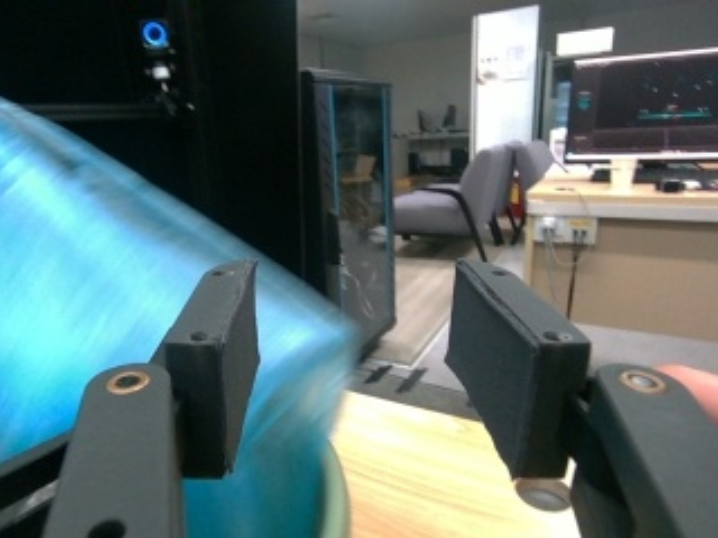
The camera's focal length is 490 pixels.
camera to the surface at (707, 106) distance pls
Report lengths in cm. 171.4 cm
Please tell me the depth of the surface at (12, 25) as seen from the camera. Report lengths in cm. 107.1 cm
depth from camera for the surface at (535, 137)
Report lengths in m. 5.051 m
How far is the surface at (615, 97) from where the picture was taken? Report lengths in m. 1.775 m
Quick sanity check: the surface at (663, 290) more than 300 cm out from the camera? no
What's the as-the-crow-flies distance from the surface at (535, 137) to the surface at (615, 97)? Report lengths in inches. 136.3 in
